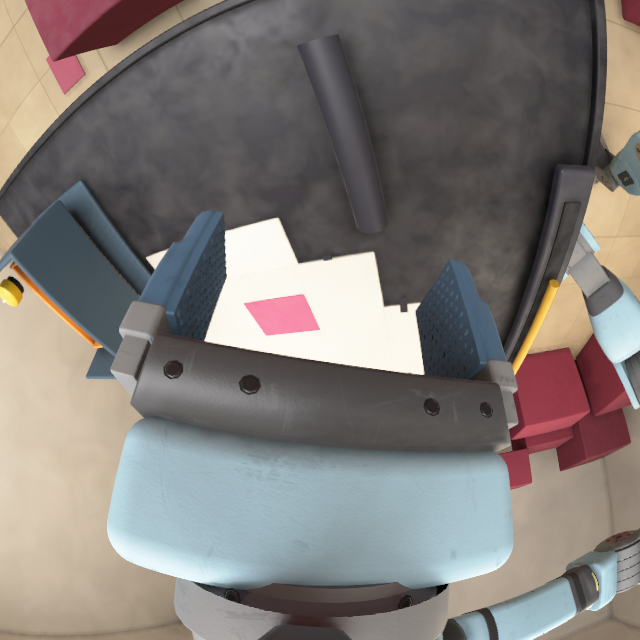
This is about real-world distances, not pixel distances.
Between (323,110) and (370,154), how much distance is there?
59 millimetres

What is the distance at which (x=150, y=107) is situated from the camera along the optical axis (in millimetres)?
220

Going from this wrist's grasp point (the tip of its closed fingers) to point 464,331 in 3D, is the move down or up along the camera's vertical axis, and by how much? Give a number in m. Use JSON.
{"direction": "down", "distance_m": 0.028}

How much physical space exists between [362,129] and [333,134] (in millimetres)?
26

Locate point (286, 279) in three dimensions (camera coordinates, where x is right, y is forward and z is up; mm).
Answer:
(-46, 411, 56)

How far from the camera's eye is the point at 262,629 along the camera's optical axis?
0.029 metres

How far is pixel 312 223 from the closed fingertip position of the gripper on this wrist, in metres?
0.231

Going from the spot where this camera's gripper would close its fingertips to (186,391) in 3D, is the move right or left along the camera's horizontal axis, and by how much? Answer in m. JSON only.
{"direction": "left", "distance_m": 0.034}

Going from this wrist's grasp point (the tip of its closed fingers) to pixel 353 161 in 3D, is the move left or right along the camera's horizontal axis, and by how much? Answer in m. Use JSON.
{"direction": "right", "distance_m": 0.024}

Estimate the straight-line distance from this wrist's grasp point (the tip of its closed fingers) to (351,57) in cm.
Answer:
21.4

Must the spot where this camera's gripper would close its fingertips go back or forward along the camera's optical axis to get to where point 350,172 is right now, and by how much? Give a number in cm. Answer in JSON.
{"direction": "forward", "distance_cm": 12.3}

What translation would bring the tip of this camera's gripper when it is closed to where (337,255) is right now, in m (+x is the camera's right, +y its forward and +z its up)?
(0.017, 0.249, 0.059)

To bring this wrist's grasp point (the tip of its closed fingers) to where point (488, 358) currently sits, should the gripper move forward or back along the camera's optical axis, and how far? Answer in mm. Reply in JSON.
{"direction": "back", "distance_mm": 40}

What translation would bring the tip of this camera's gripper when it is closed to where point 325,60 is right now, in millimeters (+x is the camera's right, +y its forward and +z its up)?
(-1, 41, 176)

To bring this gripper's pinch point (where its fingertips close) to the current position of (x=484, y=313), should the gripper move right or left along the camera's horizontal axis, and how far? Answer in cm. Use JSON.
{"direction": "right", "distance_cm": 5.7}

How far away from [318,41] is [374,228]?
192 mm

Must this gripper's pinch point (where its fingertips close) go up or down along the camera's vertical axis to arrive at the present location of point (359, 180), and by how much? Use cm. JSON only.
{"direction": "up", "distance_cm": 10.6}

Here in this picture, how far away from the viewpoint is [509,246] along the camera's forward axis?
0.336 m

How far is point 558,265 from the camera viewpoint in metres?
0.304

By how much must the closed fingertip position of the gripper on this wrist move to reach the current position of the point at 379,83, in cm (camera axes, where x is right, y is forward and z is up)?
(4.8, 7.8, 18.8)
